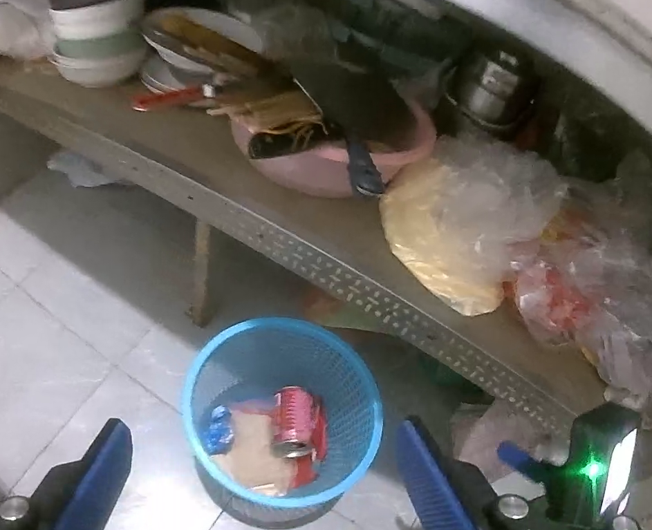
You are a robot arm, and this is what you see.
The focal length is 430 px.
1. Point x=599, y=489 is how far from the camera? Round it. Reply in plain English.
19 cm from the camera.
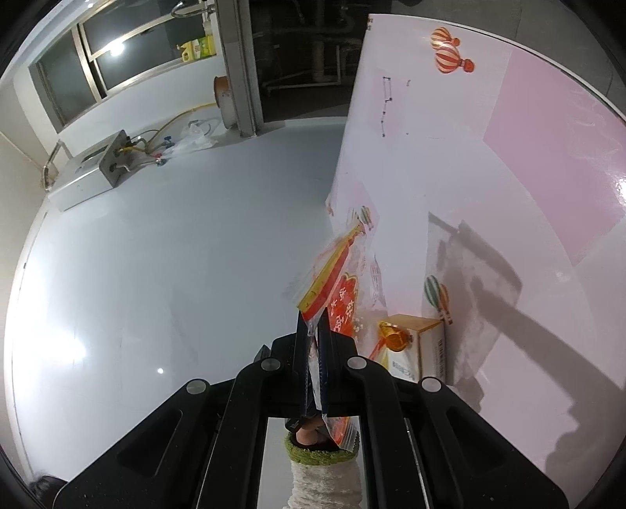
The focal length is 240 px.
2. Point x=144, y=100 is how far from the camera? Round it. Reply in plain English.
104 cm from the camera.
